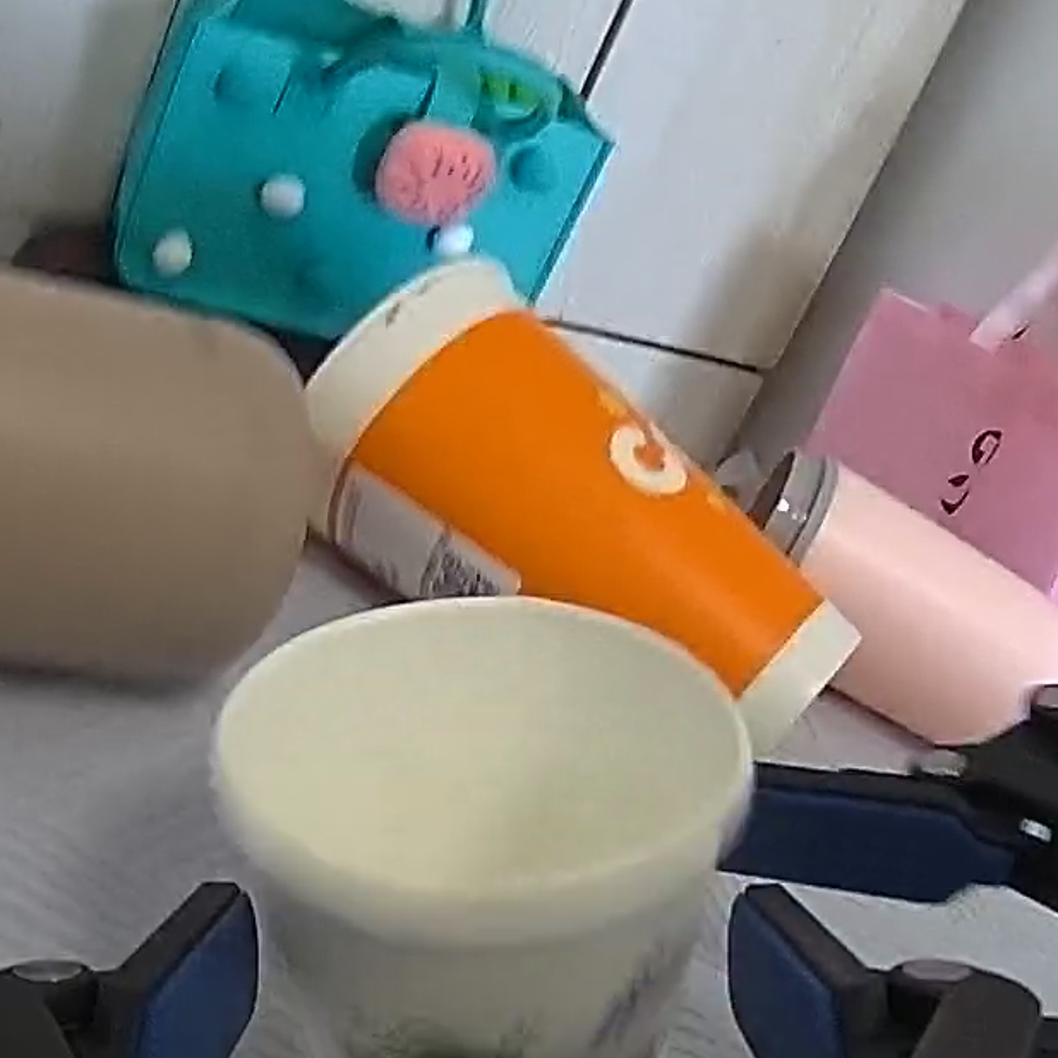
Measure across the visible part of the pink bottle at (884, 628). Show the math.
True span ≈ 5.9 cm
Edge pixels: (844, 691), (949, 531)
Apparent span = √((949 - 844)² + (691 - 531)²) = 191 px
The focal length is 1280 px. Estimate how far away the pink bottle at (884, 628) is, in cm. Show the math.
Distance = focal length · true span / apparent span = 1280 · 5.9 / 191 = 39.5 cm
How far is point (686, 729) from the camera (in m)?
0.162
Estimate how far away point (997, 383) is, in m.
0.973
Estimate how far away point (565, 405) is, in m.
0.298
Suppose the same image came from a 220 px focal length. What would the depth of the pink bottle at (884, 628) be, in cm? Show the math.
Distance = focal length · true span / apparent span = 220 · 5.9 / 191 = 6.8 cm
